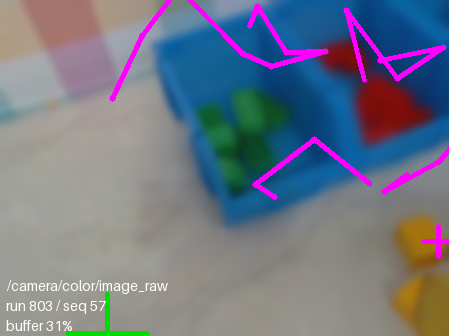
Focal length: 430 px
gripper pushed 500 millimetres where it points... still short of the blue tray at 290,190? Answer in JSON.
{"answer": false}
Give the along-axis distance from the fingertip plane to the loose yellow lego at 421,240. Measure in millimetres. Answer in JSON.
{"answer_mm": 259}
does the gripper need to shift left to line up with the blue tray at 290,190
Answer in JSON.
{"answer": false}
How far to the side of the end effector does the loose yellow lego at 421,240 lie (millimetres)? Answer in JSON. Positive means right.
{"right_mm": 219}
